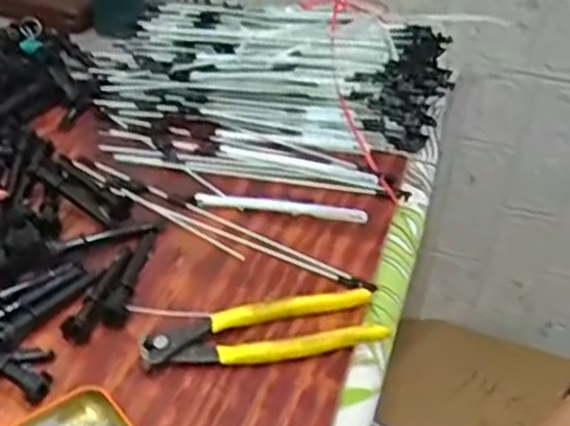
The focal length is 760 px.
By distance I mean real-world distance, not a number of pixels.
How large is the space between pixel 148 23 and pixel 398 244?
353mm

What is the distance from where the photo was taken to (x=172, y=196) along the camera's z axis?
651 millimetres

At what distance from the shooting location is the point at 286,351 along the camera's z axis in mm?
512

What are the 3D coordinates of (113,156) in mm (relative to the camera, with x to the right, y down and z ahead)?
(-156, -51, 689)

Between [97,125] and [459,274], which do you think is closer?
[97,125]

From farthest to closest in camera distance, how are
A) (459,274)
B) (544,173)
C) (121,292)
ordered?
(459,274), (544,173), (121,292)

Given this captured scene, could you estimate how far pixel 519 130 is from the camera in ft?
3.375

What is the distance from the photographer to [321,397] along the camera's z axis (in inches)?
19.57

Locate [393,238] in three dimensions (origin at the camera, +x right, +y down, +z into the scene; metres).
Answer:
(0.094, 0.022, 0.660)

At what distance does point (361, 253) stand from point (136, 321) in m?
0.191

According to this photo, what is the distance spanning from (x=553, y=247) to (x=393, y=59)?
526mm

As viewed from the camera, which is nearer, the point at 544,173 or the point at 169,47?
the point at 169,47

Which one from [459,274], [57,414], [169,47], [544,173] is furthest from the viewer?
[459,274]

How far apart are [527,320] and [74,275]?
0.874m

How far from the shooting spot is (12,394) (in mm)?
485

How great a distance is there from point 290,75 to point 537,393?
23.55 inches

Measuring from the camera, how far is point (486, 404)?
1.033m

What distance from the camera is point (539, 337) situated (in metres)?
1.245

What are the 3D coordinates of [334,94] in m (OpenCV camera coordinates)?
(0.048, -0.115, 0.732)

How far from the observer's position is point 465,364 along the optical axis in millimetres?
1124

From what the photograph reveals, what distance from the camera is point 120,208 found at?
619mm

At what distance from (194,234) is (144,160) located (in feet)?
0.357

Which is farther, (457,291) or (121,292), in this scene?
(457,291)
